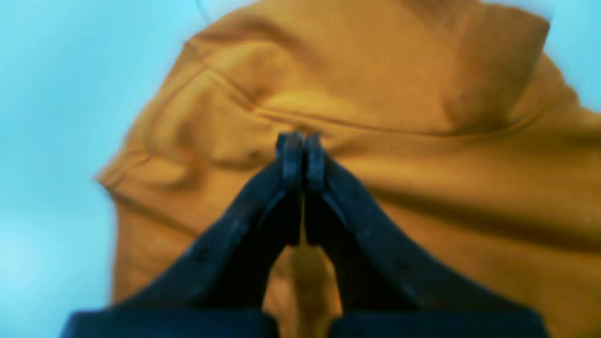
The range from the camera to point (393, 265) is 5.6 centimeters.
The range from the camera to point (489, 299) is 4.8 centimeters.
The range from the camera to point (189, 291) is 5.2 centimeters.
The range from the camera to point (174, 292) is 5.2 centimeters.
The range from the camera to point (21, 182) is 16.6 centimeters.
